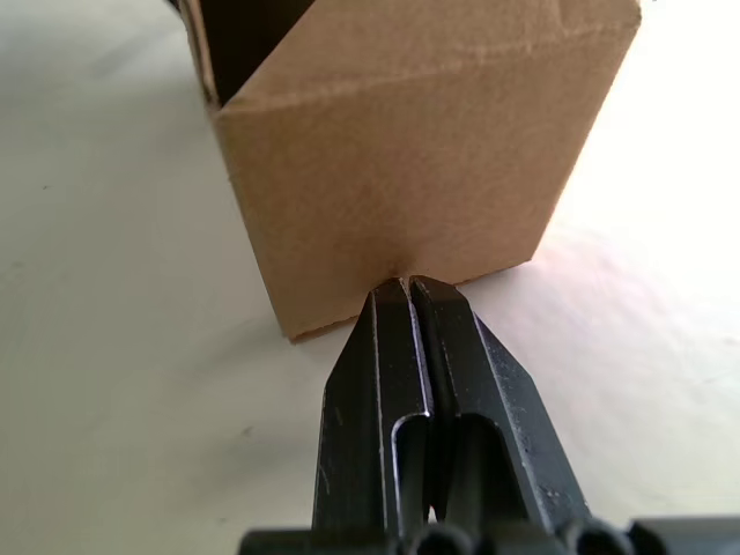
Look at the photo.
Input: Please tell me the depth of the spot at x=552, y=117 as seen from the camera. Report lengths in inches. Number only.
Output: 3.1
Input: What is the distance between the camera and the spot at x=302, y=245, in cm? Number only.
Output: 8.1
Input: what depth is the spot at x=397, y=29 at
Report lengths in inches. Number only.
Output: 2.4
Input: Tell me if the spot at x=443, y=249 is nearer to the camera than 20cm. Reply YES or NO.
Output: YES
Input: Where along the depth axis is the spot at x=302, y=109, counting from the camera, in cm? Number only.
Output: 6.0
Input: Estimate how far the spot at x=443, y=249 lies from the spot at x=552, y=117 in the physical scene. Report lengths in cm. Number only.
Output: 3.4
